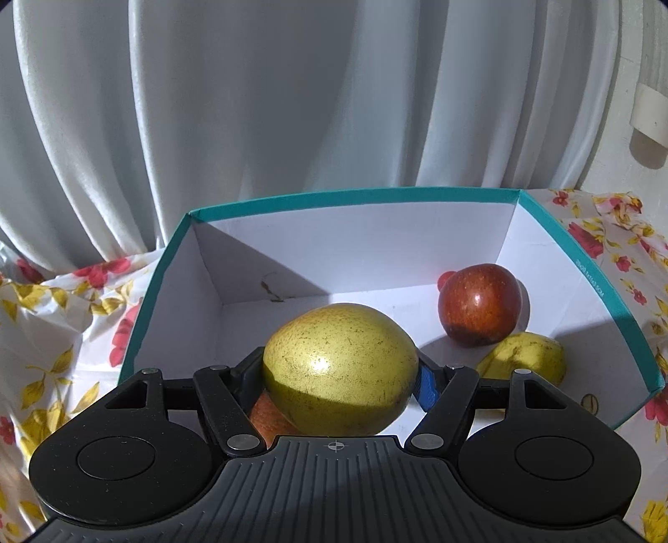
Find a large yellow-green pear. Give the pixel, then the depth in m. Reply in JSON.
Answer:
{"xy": [340, 364], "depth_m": 0.102}

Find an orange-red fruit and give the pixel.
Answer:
(265, 418)

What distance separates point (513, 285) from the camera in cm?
21.1

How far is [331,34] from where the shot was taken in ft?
0.837

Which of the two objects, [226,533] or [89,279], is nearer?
[226,533]

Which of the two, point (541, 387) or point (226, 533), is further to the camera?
point (541, 387)

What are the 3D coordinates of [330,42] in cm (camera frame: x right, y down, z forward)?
(-0.4, -24.5, 26.1)

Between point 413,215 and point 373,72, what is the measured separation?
186 mm

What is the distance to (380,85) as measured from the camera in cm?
30.6

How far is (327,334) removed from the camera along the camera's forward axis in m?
0.108

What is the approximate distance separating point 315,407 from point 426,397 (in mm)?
42

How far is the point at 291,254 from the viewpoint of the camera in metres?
0.261

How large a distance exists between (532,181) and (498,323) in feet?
1.372

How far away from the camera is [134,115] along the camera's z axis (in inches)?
9.52

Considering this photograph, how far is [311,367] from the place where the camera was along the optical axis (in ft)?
0.340

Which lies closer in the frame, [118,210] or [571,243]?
[571,243]

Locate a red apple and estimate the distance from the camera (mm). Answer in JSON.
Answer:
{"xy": [480, 305], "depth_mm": 208}

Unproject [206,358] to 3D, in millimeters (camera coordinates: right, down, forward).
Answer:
(-103, 67, 233)

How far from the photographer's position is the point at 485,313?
20.7cm

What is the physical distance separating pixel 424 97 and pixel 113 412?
1.342 ft
